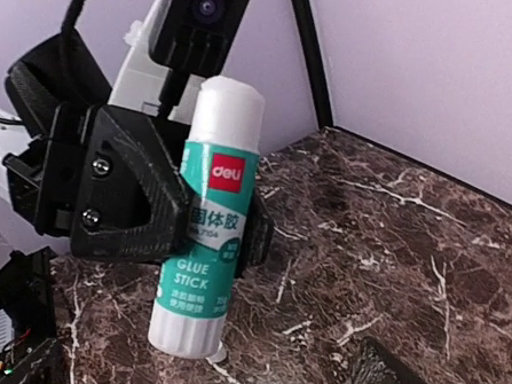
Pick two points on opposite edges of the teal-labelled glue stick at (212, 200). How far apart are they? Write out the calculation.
True span ≈ 8.4 cm
Edges: (182, 357), (235, 81)
Span in the image = √((235 − 182)² + (357 − 81)²) = 281 px
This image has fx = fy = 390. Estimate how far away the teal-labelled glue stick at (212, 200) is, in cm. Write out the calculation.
Depth = focal length × true span / span in the image = 390 × 8.4 / 281 = 11.7 cm
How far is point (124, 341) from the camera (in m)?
0.517
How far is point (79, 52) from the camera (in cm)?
23.6
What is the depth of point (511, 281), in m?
0.390
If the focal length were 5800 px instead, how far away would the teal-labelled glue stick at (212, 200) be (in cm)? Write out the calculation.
Depth = focal length × true span / span in the image = 5800 × 8.4 / 281 = 173.4 cm
